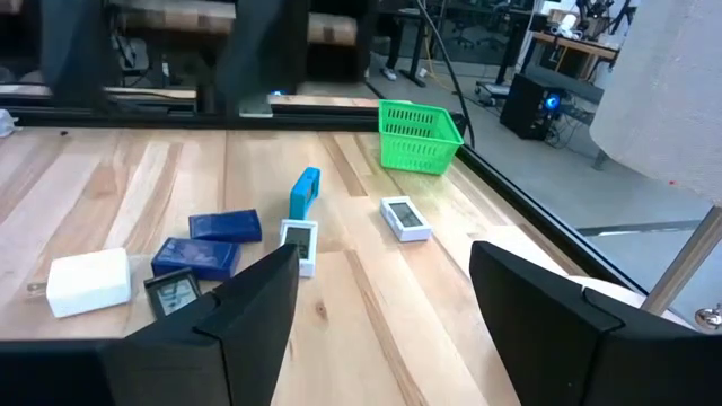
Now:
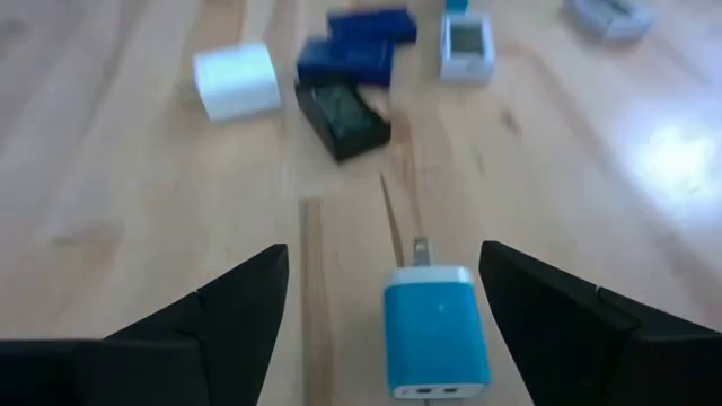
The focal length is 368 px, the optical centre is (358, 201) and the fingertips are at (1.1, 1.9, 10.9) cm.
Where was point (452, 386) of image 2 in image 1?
out of view
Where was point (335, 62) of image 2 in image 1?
[186, 261]
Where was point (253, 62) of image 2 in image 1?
[107, 266]
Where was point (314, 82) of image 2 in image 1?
[163, 278]
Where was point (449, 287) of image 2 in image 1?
out of view
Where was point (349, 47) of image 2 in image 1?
[200, 248]
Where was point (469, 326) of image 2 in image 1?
out of view
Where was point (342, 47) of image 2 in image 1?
[195, 247]
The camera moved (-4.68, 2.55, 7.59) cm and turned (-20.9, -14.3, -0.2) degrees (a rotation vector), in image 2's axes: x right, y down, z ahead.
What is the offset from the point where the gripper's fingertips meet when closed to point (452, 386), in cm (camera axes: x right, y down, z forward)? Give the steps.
In image 1: out of view, so can't triangulate
Depth ≈ 11.2 cm
Right of the camera = (x - centre x) × depth / focal length = (452 - 358) × 11.2 / 368 = 2.9 cm
Down from the camera = (y - centre y) × depth / focal length = (386 - 201) × 11.2 / 368 = 5.6 cm
From the fingertips = (right, down, depth) - fingertips = (2.9, 5.6, 11.2) - (1.1, 1.9, 10.9) = (1.8, 3.7, 0.3) cm
Between the fingers? no
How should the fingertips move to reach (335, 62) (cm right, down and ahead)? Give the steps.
In image 1: (186, 261)
Lens distortion: small
Corrected for the turn = (186, 261) rotated by (20.9, 14.3, 0.2) degrees = (288, 125)
Disparity in y = 125 - 62 = 63 px
Pixels from centre = 125 - 201 = -76 px
Depth = (focal length × move down - pixels from centre × move ahead) / disparity = (368 × 2.55 - (-76) × 7.59) / 63 = (938.4 - (-576.84)) / 63 = 1515.24 / 63 = 24.1 cm
Right of the camera = (x - centre x) × depth / focal length = (335 - 358) × 24.1 / 368 = -1.5 cm
Down from the camera = (y - centre y) × depth / focal length = (62 - 201) × 24.1 / 368 = -9.1 cm
From the fingertips = (right, down, depth) - fingertips = (-1.5, -9.1, 24.1) - (1.1, 1.9, 10.9) = (-2.6, -11.0, 13.2) cm
Between the fingers? no
